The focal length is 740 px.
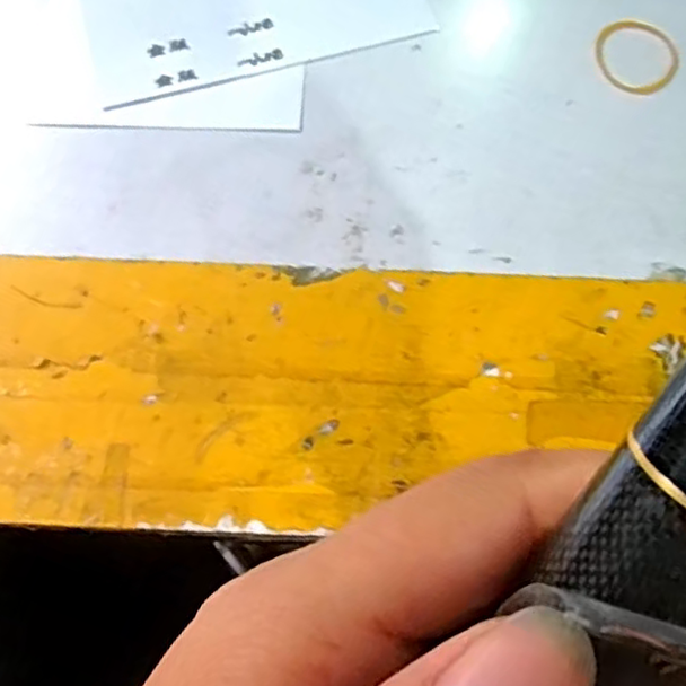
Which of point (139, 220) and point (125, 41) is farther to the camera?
point (125, 41)

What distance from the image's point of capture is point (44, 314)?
12.20 inches

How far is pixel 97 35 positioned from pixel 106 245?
115 mm

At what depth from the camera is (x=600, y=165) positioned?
33.9 centimetres

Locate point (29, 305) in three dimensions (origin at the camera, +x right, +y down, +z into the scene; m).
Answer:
(-0.131, -0.016, 0.312)

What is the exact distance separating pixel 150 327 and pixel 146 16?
0.163 m

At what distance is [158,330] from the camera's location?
1.007 feet

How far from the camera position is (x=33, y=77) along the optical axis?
1.174ft

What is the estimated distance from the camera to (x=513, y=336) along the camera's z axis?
0.999ft

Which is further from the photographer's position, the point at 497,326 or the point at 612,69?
the point at 612,69

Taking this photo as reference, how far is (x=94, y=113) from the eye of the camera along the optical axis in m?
0.347

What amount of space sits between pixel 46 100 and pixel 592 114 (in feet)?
0.838

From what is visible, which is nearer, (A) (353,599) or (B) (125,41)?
(A) (353,599)

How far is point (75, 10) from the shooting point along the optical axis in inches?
14.55

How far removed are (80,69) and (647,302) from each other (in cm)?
28.0

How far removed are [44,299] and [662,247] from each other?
264 millimetres

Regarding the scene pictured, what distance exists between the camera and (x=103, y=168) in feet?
1.105

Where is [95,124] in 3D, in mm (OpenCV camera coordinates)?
(-114, -101, 345)

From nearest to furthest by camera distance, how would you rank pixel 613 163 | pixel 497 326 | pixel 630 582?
pixel 630 582, pixel 497 326, pixel 613 163

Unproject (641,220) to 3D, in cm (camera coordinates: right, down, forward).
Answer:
(13.1, -5.4, 32.7)

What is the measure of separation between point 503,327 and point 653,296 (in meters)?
0.065

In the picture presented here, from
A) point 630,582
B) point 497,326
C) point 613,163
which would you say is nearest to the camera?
point 630,582

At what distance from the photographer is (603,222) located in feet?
1.074
